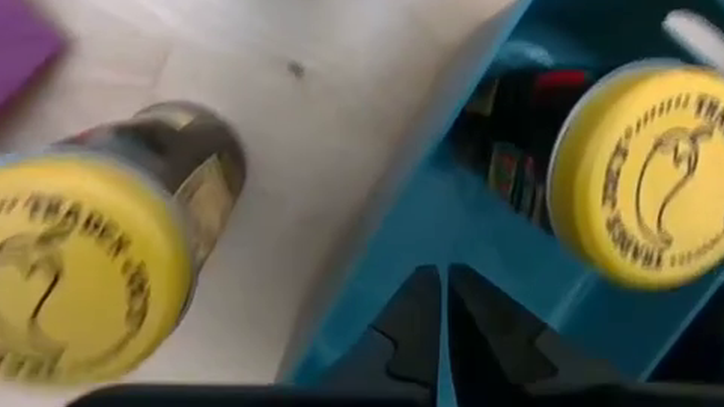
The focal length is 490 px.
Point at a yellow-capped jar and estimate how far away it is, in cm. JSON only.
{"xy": [62, 243], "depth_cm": 9.2}
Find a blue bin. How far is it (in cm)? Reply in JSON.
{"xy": [587, 15], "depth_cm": 16.8}
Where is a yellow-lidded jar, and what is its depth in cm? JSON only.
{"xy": [660, 156], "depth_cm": 10.3}
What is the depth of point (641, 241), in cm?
10.7
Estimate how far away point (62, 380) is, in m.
0.10
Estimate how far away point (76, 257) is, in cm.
9.3
